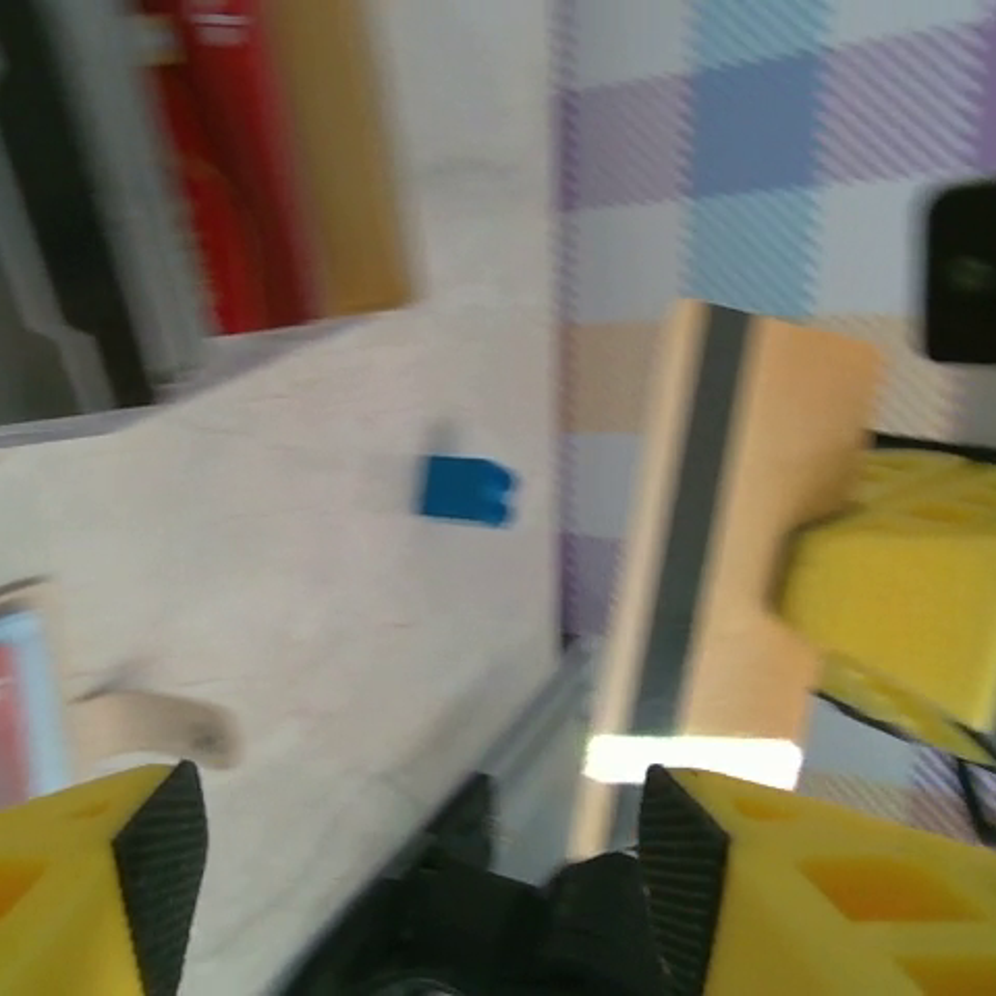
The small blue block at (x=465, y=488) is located 32.5 centimeters from the end effector's fingertips.
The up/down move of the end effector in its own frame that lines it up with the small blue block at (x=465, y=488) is 10.4 centimeters down.
